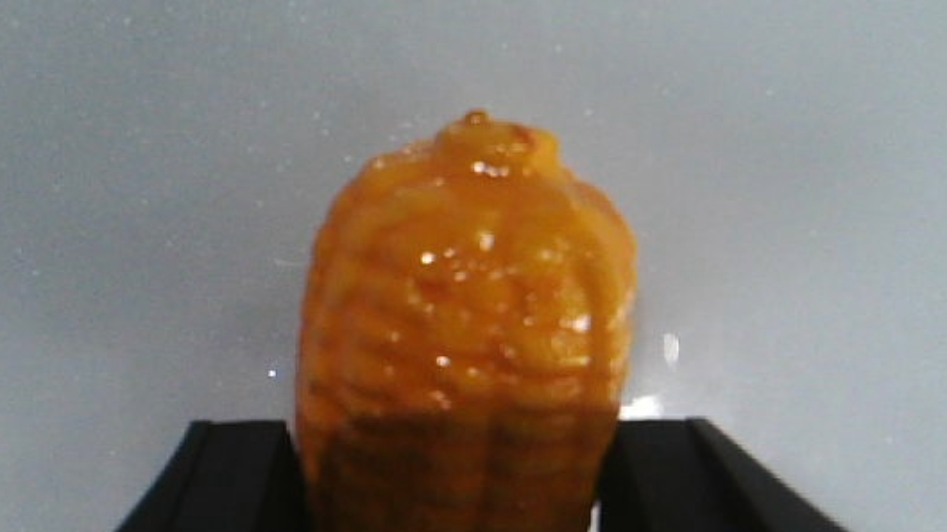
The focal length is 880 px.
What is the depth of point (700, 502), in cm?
9.7
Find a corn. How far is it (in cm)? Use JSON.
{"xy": [469, 289], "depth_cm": 9.5}
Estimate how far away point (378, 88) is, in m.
0.13
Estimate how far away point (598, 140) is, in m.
0.14
